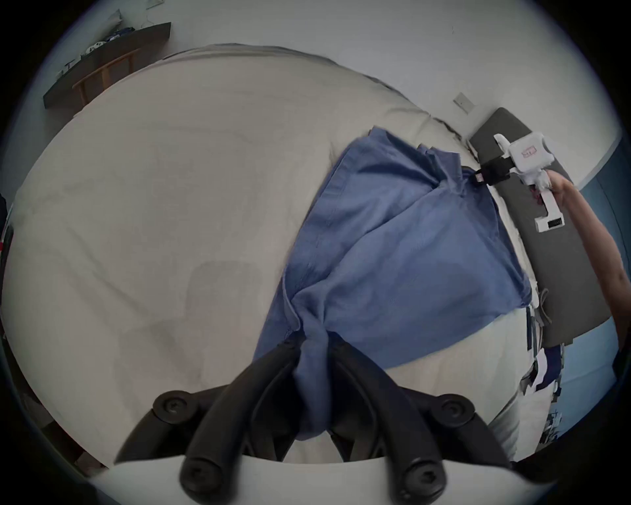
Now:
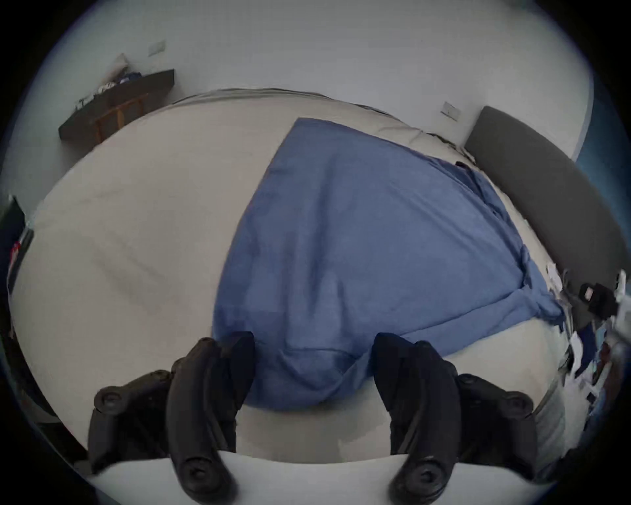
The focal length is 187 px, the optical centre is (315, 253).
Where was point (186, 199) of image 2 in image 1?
[163, 203]
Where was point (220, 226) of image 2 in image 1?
[200, 244]
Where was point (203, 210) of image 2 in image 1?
[181, 221]
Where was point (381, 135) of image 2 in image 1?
[387, 119]
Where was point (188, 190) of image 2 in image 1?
[165, 191]
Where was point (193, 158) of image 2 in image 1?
[173, 142]
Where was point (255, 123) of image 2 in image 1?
[249, 93]
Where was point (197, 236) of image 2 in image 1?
[177, 257]
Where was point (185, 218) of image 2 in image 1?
[162, 231]
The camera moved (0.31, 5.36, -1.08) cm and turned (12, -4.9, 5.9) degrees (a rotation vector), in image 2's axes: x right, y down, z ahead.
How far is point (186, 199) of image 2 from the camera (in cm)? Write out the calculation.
Same point in image 1: (163, 203)
Lens distortion: too large to triangulate
Depth by eye ~ 15.8 cm
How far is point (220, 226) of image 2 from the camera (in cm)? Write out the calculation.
Same point in image 1: (200, 244)
Lens distortion: too large to triangulate
Depth by eye ~ 14.7 cm
